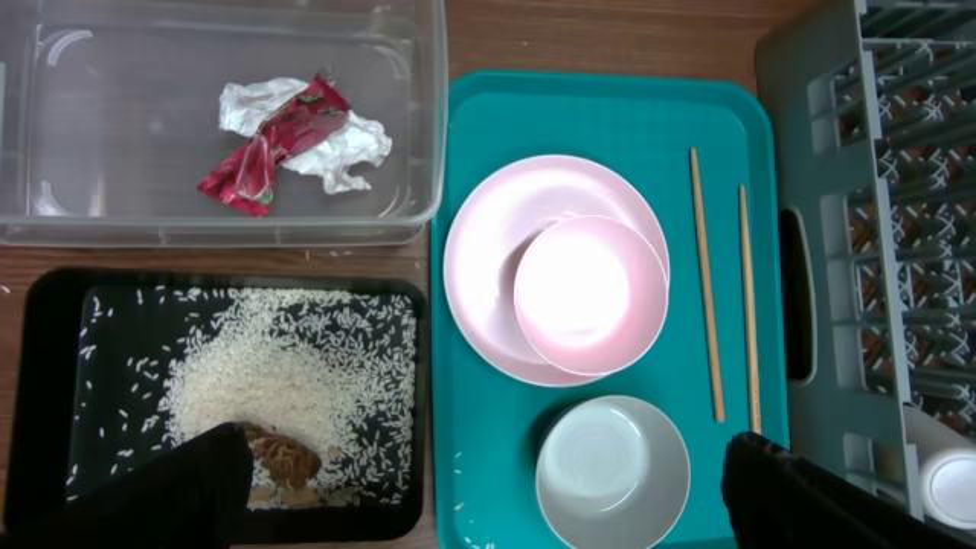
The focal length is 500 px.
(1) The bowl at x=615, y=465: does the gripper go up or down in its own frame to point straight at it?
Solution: down
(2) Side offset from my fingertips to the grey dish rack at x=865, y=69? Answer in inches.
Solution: right: 10.9 inches
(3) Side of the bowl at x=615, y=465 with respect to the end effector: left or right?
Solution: right
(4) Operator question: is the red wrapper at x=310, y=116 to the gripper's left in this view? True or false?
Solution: true
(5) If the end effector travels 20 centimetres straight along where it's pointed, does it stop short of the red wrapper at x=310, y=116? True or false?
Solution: true
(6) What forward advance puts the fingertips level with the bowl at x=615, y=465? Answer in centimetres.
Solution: 22.9 centimetres
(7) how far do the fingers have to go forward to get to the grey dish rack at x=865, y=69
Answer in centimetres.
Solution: 32.1 centimetres
